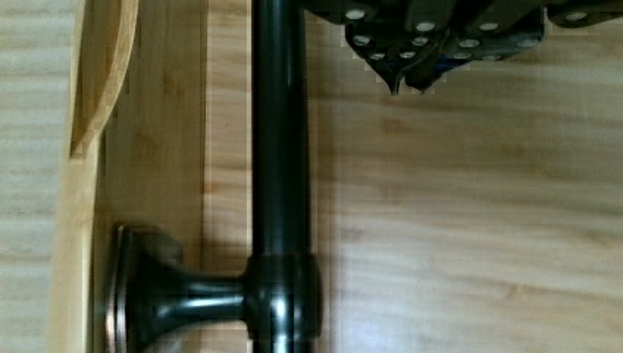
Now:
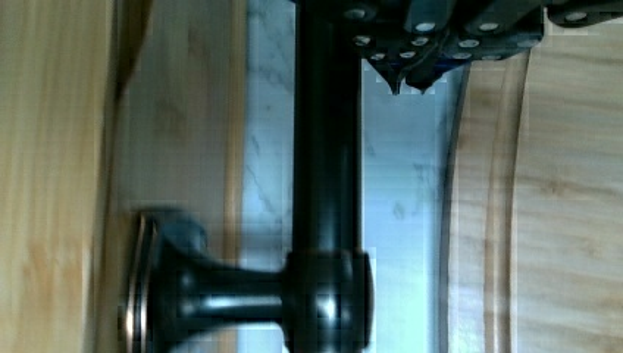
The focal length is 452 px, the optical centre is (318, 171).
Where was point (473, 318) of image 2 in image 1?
out of view
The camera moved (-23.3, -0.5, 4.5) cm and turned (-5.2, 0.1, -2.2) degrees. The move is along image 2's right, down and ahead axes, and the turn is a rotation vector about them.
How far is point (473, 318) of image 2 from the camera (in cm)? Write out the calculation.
Match in image 1: out of view, so can't triangulate
Depth ≈ 18.0 cm
